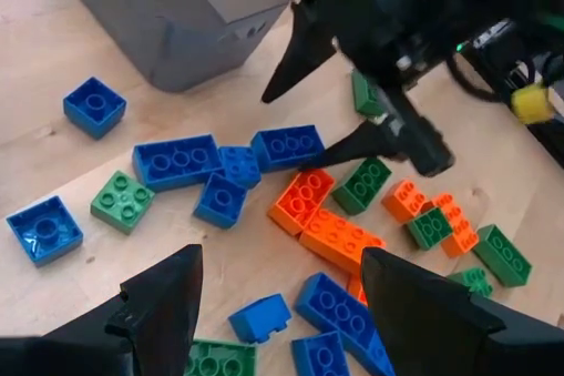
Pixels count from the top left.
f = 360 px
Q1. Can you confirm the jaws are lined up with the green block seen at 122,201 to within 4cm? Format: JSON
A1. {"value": false}

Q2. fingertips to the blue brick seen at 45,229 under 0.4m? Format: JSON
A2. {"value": true}

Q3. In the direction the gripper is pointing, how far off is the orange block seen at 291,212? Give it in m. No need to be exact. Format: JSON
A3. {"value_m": 0.18}

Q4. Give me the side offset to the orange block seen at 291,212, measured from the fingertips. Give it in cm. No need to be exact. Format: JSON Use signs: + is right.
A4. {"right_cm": 3}

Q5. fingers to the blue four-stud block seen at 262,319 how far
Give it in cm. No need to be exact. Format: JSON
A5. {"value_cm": 15}

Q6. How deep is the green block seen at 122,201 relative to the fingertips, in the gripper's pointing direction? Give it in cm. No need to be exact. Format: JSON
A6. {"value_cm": 14}

